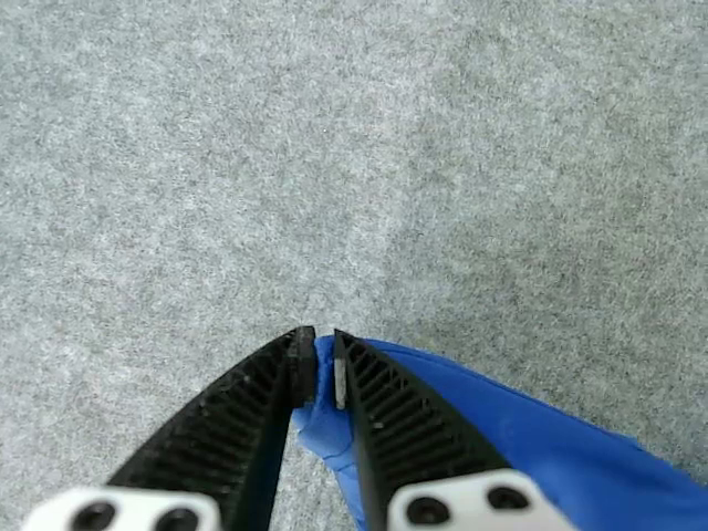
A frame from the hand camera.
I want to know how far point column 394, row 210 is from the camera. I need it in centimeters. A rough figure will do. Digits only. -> 24
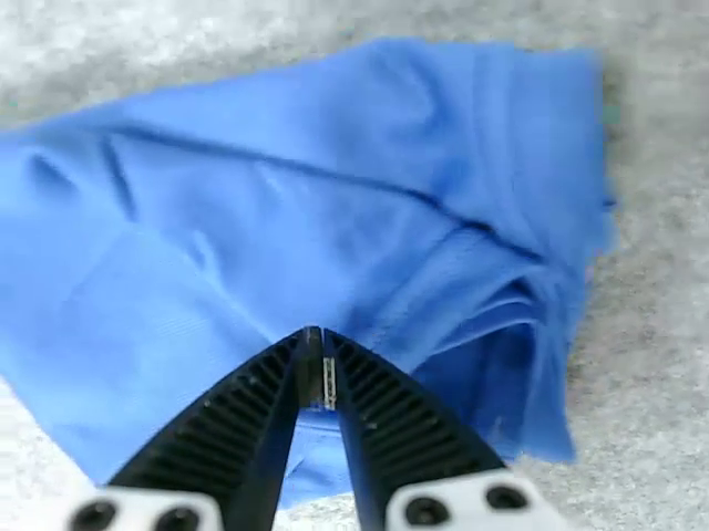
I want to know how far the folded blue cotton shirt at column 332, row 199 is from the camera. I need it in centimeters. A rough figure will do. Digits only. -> 15
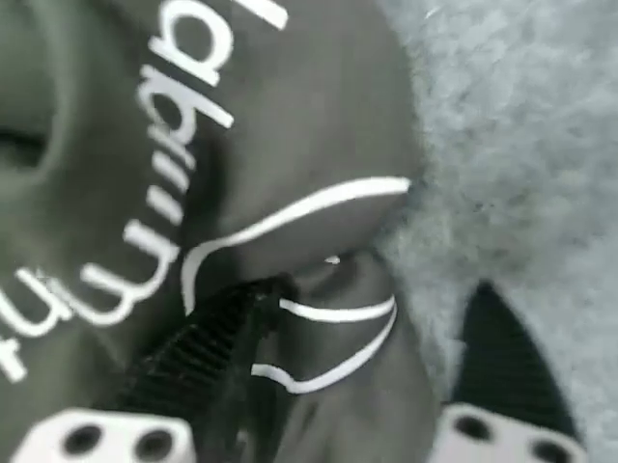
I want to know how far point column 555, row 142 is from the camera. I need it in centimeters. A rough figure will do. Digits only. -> 10
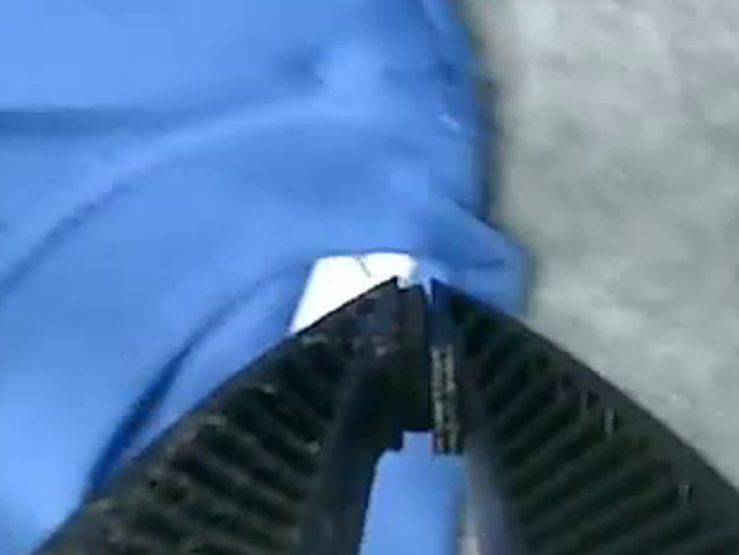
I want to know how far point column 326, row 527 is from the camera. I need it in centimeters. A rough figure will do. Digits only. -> 10
